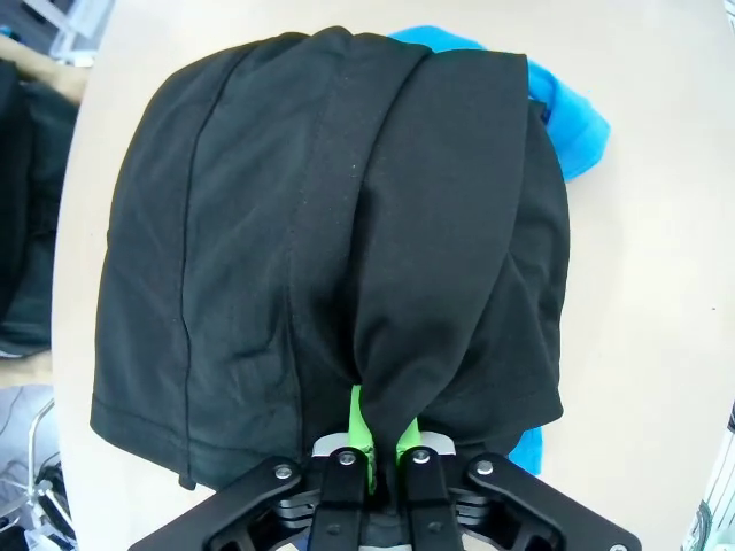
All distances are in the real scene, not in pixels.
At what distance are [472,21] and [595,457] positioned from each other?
0.329 metres

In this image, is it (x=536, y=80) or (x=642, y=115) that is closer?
(x=536, y=80)

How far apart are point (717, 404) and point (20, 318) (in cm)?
70.5

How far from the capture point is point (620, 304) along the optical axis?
250 mm

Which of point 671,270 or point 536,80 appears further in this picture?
point 671,270

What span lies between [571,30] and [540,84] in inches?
3.50

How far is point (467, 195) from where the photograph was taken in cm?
12.6

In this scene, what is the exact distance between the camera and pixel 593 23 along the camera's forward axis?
246mm

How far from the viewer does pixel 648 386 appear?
9.75 inches

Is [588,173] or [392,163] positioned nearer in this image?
[392,163]

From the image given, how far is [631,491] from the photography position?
24.9cm

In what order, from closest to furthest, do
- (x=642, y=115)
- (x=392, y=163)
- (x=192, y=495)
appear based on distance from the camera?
(x=392, y=163), (x=642, y=115), (x=192, y=495)

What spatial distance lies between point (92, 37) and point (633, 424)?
1.987 meters

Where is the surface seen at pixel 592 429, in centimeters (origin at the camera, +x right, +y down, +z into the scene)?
(16.0, 10.9, 25.2)

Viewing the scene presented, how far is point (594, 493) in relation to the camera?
0.826 feet

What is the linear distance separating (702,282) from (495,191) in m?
0.244

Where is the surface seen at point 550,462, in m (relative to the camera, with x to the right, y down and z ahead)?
(0.130, 0.131, 0.255)

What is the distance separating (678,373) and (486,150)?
254mm

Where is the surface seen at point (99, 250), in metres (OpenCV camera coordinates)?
(-0.214, -0.021, 0.286)

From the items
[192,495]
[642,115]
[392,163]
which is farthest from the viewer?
[192,495]

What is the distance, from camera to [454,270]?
0.122 metres

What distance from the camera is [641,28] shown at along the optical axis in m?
0.242

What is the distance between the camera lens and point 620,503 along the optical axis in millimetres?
249
